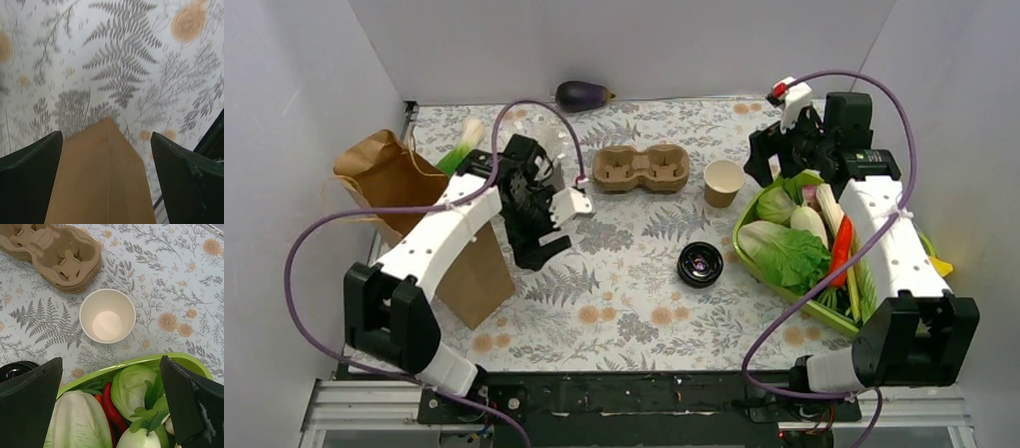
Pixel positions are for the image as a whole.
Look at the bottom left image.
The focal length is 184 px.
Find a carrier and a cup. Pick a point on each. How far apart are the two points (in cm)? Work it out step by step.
Carrier: pixel (48, 249), depth ~ 32.3 cm
Cup: pixel (107, 316), depth ~ 37.8 cm
Offset in the image plane ~ 15.3 cm
Depth offset = 37.8 - 32.3 = 5.5 cm
Total distance = sqrt(offset in the image plane**2 + depth offset**2) = sqrt(15.3**2 + 5.5**2) = 16.3 cm
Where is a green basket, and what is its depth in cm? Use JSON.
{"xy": [103, 380], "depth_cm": 31.5}
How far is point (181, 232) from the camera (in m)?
0.408
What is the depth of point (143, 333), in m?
0.377
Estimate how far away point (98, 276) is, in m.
0.388
